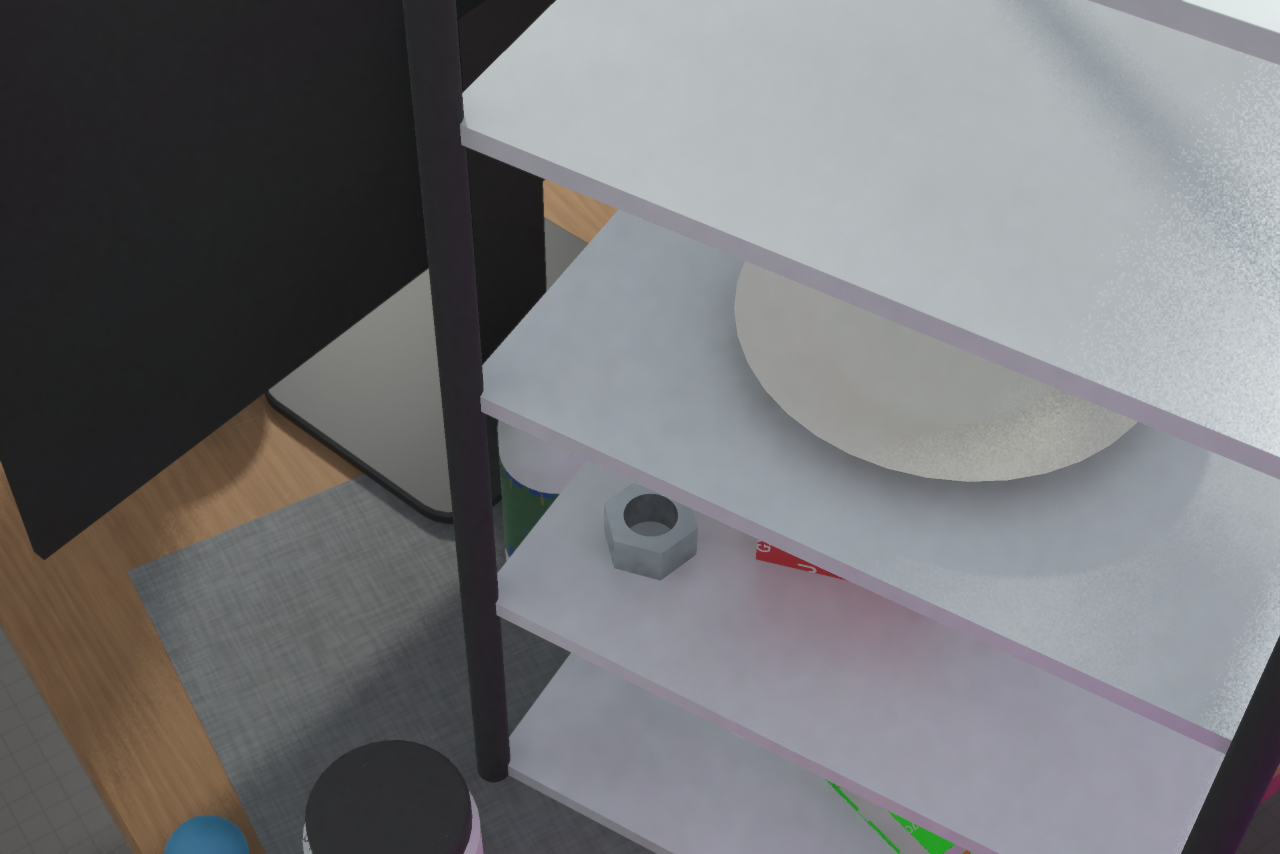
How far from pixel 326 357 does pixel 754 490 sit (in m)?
0.480

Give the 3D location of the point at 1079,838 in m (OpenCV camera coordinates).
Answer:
(0.179, 0.168, 0.796)

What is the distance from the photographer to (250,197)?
918mm

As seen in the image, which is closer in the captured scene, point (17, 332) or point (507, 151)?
point (507, 151)

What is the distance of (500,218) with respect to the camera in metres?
1.049

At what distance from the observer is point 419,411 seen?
3.693 feet

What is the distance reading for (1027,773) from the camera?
0.815 metres

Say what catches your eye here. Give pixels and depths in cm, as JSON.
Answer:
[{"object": "monitor", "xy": [234, 241], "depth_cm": 92.5}]

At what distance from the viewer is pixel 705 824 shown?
0.953 meters

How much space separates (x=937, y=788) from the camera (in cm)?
81.0

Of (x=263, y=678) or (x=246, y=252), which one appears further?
(x=263, y=678)

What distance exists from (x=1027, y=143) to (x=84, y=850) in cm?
128.8

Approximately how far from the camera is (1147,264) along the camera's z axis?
620mm

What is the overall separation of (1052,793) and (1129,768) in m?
0.036

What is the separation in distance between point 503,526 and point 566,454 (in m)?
0.130

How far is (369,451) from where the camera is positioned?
1.105 m

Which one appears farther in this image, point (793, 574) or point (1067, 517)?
point (793, 574)

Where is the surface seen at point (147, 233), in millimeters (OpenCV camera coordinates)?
(-221, -87, 874)
